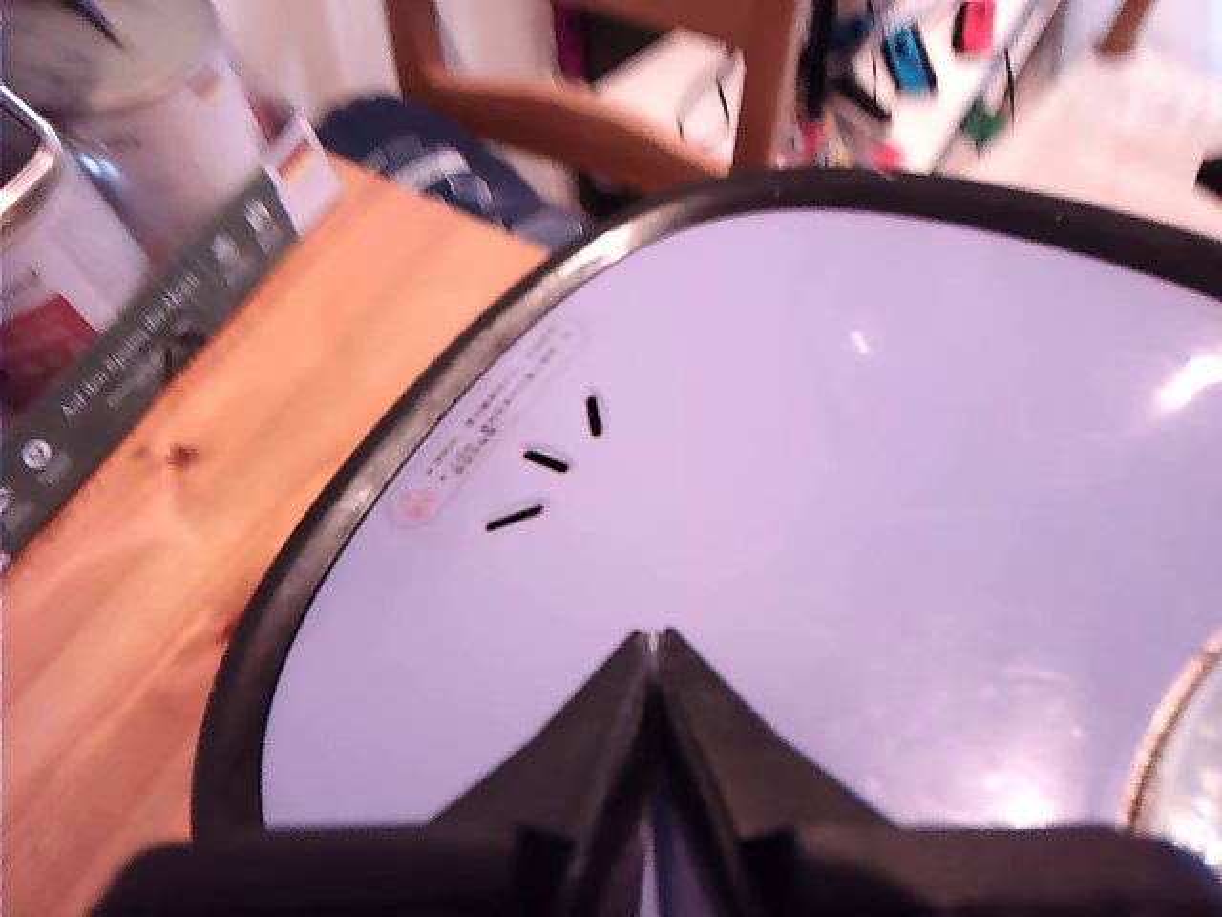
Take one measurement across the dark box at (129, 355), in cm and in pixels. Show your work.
True span ≈ 4.1 cm
Opposite edges: (104, 333), (164, 386)
Apparent span = √((164 - 104)² + (386 - 333)²) = 80 px
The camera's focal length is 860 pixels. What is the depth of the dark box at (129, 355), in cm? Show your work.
Distance = focal length · true span / apparent span = 860 · 4.1 / 80 = 44.1 cm
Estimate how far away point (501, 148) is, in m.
0.746
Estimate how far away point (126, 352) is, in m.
0.417
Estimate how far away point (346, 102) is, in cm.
66.4
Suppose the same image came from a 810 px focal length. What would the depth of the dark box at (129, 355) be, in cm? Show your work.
Distance = focal length · true span / apparent span = 810 · 4.1 / 80 = 41.5 cm
